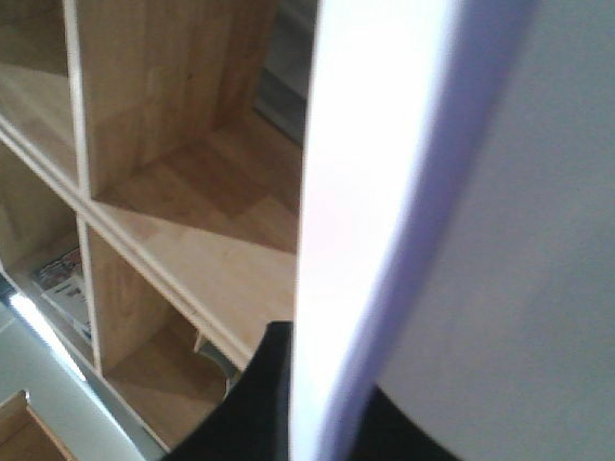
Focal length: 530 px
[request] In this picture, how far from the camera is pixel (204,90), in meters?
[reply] Approximately 0.669 m.
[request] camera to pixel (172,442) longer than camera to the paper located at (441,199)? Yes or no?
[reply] Yes.
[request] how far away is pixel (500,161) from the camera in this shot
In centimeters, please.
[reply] Approximately 33.0 cm.
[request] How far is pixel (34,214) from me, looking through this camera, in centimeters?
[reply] Approximately 109.4 cm.
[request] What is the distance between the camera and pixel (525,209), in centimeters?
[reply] Approximately 34.0 cm.
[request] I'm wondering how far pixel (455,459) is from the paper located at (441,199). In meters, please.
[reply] Approximately 0.033 m.
